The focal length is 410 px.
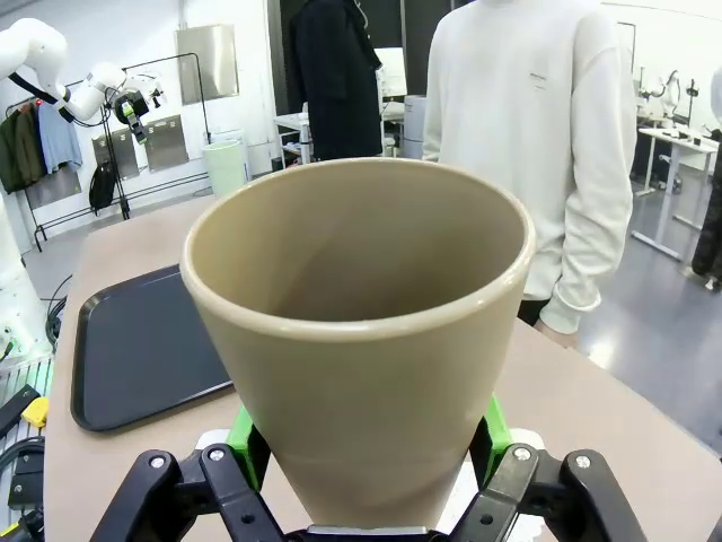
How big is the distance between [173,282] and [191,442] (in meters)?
0.35

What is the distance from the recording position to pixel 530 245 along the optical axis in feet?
0.26

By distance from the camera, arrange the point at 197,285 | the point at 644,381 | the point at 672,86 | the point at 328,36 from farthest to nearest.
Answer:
the point at 672,86 → the point at 328,36 → the point at 644,381 → the point at 197,285

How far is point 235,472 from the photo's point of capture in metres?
0.09

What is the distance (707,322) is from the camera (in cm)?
176.8

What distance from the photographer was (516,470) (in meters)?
0.09

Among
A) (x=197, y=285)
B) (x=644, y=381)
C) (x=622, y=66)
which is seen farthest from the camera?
(x=644, y=381)

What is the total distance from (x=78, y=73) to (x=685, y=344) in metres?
5.08

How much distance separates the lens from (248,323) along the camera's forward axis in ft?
0.21

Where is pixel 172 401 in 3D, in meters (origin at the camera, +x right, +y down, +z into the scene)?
(-0.209, 0.127, 0.403)

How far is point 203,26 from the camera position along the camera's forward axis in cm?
332.1

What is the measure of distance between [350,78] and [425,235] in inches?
89.50

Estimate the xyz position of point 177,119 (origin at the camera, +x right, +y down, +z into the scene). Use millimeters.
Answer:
(-1872, -1668, 3610)

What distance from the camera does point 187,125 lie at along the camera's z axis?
12.106 ft

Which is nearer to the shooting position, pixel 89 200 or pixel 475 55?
pixel 475 55

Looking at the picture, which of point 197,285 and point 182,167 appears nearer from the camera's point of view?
point 197,285

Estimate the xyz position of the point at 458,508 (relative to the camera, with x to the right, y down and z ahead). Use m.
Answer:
(0.077, 0.180, 0.290)

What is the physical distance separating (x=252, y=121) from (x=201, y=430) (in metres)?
4.27

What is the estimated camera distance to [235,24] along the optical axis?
3.49 meters

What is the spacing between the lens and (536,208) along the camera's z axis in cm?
64.0

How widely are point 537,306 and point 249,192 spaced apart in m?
0.69

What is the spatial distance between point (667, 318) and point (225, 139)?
4.15m

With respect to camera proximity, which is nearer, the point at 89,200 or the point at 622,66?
the point at 622,66
